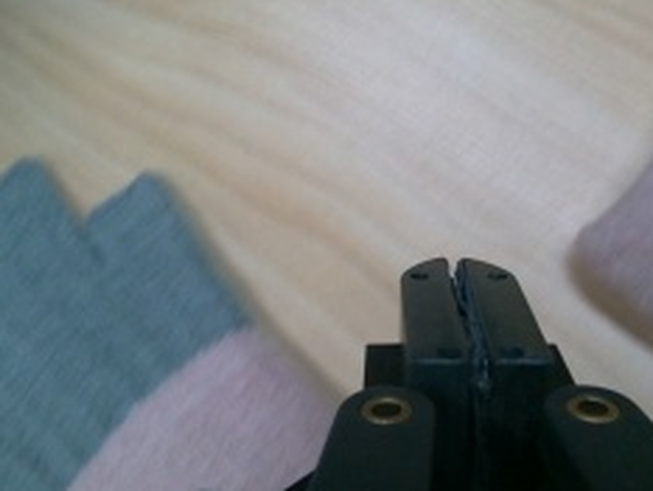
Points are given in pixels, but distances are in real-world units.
(1) what is distance between the spot at <40, 433> and the spot at <452, 88>
Solution: 158 mm
(2) hey which is further back, the spot at <102, 169> or the spot at <578, 239>
Solution: the spot at <102, 169>
(3) Find the depth of the spot at <208, 439>.
Solution: 172 mm
(4) I want to know how far the spot at <452, 88> is from the camera.
Solution: 190 mm
(5) Guess how far the spot at <40, 433> is from the lens.
Solution: 181 mm
(6) Say which is more distant from the camera: the spot at <483, 178> or the spot at <393, 411>.
Solution: the spot at <483, 178>
